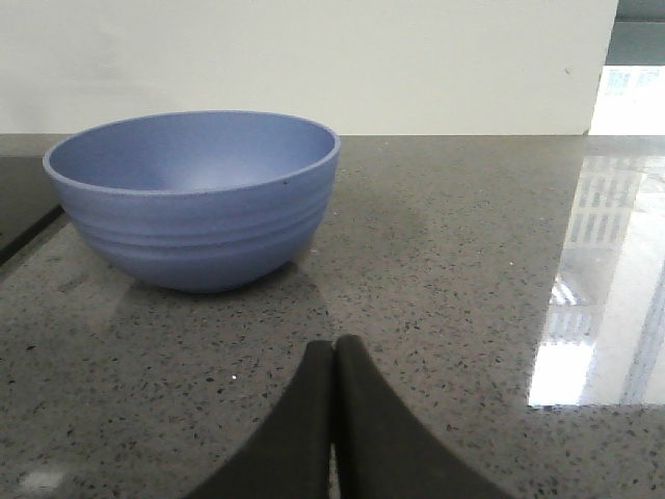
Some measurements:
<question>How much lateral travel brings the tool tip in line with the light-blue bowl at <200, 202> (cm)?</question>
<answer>left by 5.5 cm</answer>
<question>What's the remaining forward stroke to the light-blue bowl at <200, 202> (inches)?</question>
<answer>approximately 4.1 in</answer>
